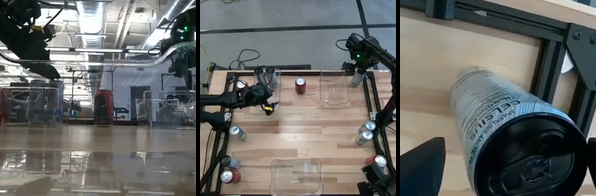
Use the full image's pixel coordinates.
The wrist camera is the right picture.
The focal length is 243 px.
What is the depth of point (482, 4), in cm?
21.1
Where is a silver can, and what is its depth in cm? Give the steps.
Pixel: (512, 147)
Edge pixels: (463, 154), (577, 127)
Size in pixels = √((577 - 463)² + (154 - 127)²) = 117 px
Real size ≈ 5.3 cm
Distance from the camera = focal length · real size / size in pixels = 243 · 5.3 / 117 = 11.0 cm
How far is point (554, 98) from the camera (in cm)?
27.1
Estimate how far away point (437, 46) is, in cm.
22.9
